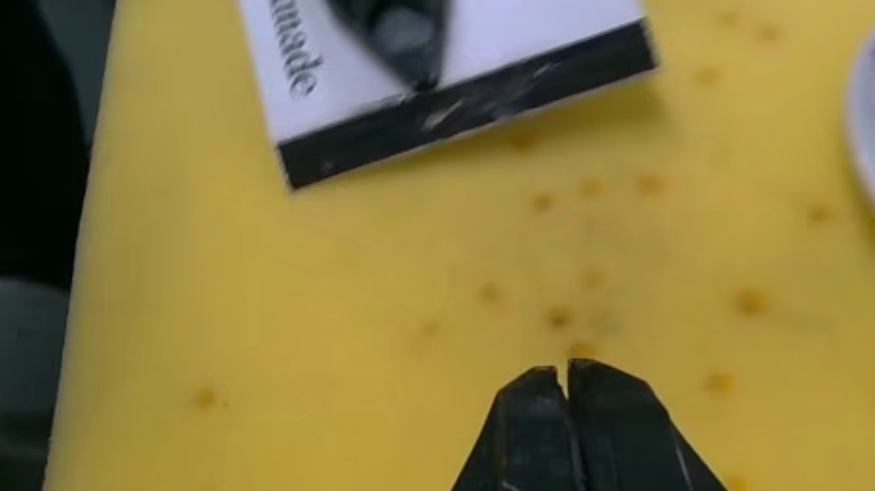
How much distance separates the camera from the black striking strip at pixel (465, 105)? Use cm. ~15.6cm
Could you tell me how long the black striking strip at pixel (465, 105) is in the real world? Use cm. ~8.1cm
